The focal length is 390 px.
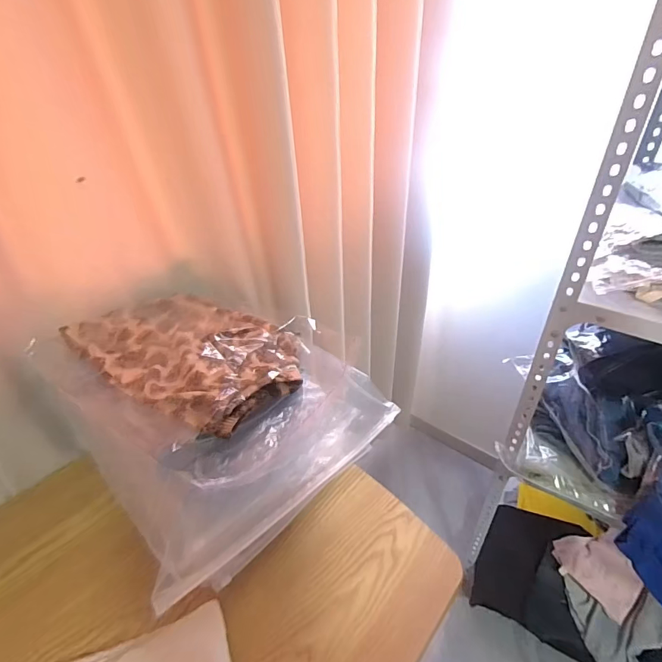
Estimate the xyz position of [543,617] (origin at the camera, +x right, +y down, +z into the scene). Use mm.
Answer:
(540, 728, 1000)

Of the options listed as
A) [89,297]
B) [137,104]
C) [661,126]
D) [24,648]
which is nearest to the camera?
[24,648]

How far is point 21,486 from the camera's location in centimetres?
65.6

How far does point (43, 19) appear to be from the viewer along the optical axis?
18.38 inches

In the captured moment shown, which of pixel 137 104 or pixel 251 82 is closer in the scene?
pixel 137 104

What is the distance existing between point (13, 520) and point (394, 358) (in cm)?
93.2

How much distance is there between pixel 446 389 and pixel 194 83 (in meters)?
1.247

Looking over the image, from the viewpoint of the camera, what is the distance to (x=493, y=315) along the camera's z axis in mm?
1300

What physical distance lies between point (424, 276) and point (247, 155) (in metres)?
0.617

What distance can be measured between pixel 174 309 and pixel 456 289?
98.2 cm

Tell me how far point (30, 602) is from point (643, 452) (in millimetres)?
945

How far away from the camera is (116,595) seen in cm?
50.7

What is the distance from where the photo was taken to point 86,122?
0.533 m

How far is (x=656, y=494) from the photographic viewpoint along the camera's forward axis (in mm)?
645

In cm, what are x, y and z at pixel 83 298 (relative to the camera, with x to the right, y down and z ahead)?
(-38.3, -5.0, 60.6)

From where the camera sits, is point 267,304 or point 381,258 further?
point 381,258

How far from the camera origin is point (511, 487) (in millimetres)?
1296

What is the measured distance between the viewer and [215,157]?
62.2cm

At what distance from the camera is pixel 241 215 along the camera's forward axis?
2.309ft

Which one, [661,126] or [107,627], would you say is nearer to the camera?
[107,627]

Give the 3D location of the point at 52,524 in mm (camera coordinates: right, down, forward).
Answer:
(-421, 293, 594)

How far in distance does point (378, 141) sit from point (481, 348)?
2.695 ft

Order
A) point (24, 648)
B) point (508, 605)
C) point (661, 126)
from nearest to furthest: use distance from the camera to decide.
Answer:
point (24, 648) < point (661, 126) < point (508, 605)
